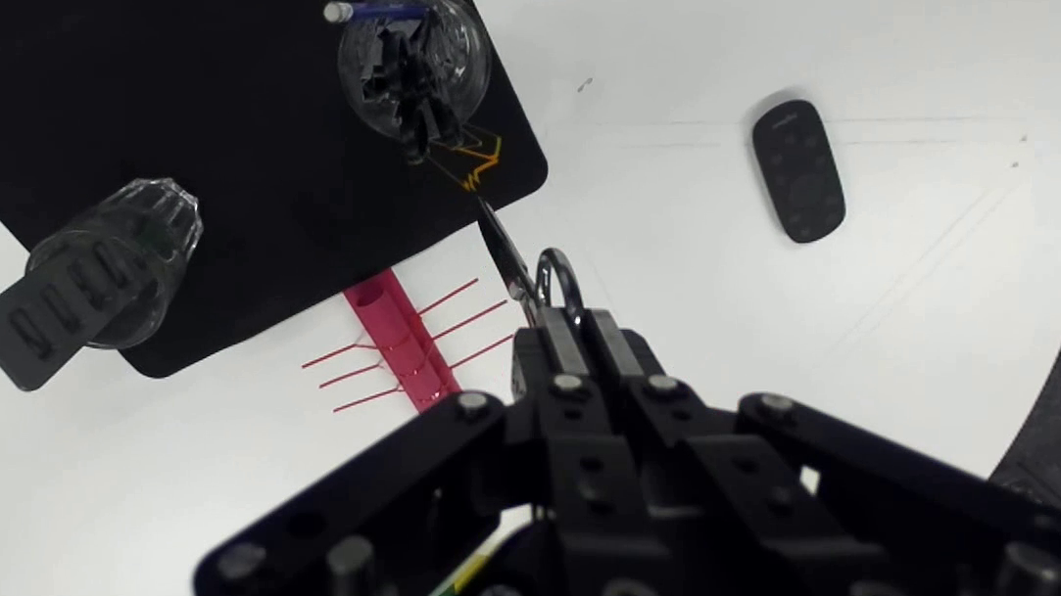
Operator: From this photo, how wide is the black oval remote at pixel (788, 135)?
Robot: 51 mm
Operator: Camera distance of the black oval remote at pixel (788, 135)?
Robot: 495 mm
